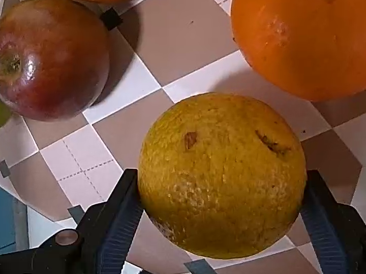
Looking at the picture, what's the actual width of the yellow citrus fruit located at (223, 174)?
6cm.
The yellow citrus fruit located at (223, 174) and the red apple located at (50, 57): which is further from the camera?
The red apple.
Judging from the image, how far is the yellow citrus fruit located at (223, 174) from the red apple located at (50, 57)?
9cm.
